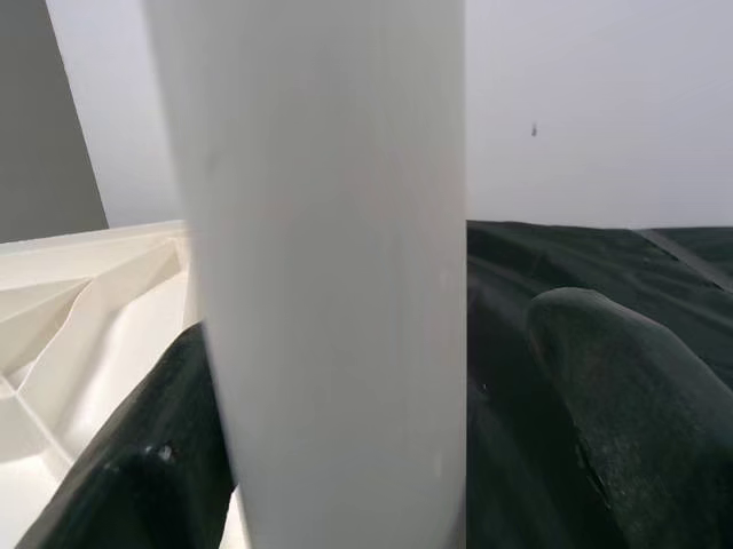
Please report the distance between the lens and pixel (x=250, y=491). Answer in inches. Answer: About 2.8 in
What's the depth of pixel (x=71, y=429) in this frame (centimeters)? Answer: About 21.4 cm
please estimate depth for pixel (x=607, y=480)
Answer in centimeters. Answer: About 7.0 cm
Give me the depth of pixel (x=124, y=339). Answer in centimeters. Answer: About 28.5 cm
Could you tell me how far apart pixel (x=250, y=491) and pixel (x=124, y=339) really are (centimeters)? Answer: About 25.3 cm
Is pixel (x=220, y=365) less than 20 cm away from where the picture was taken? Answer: Yes
